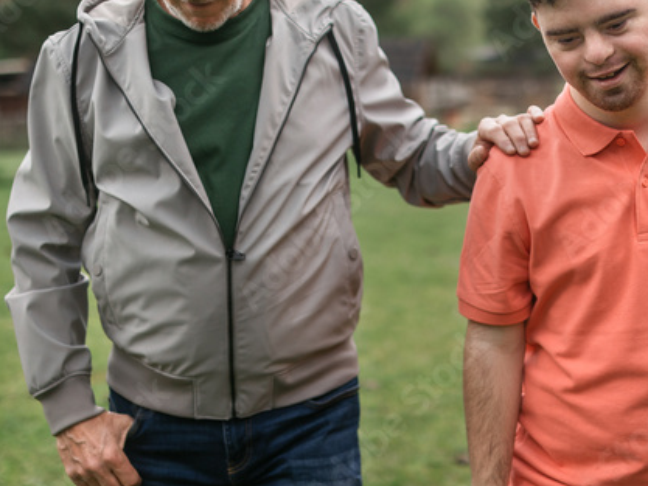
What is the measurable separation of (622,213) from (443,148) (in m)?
0.74

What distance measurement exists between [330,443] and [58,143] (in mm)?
857

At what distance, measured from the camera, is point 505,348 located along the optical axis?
2.21 metres

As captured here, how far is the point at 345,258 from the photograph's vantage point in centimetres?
259

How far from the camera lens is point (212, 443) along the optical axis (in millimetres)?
2528

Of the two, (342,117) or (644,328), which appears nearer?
(644,328)

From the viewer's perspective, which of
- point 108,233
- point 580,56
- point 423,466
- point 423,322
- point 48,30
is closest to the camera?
point 580,56

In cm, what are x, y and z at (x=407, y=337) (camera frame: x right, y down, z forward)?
(59, 66, 822)

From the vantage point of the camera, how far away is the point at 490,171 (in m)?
2.22

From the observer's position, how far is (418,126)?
2.80 metres

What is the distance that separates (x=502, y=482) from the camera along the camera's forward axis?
2.20 m

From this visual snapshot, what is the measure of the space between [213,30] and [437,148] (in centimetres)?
58

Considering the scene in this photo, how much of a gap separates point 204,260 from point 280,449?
0.45m

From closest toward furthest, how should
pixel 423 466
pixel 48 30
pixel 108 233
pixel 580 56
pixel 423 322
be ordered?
pixel 580 56 → pixel 108 233 → pixel 423 466 → pixel 423 322 → pixel 48 30

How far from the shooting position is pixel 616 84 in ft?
6.63

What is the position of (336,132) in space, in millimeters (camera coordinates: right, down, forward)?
(29, -244, 2614)

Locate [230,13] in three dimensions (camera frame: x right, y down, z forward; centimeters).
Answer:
(-20, -49, 254)

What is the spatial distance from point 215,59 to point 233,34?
68 millimetres

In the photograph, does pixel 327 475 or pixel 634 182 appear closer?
pixel 634 182

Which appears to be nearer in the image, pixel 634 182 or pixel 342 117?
pixel 634 182

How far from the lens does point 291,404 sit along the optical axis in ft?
8.38

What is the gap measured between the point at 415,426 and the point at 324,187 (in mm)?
3932

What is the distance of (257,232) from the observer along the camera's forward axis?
2463 mm
